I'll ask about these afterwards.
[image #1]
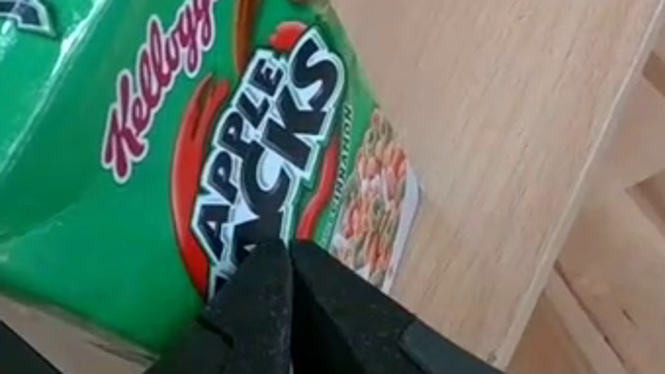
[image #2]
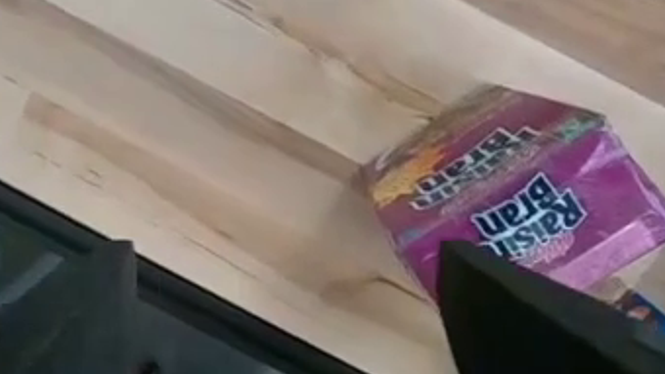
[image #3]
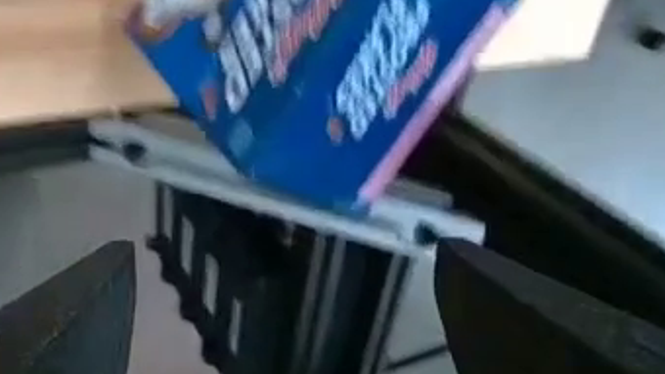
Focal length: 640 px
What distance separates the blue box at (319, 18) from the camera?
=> 0.141 metres.
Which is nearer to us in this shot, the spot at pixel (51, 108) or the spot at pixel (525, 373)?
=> Looks like the spot at pixel (525, 373).
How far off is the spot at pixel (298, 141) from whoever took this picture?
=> It's 0.146 metres away.
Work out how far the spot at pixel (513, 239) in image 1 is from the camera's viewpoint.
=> Maybe 0.171 metres.
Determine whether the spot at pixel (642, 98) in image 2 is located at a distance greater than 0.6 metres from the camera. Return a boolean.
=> False
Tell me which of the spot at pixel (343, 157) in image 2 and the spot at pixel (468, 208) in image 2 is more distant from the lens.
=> I think the spot at pixel (343, 157) in image 2.
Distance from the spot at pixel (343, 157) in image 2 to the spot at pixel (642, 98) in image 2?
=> That's roughly 0.136 metres.
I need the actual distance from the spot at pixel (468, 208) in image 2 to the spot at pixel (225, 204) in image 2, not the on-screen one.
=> The distance is about 0.151 metres.
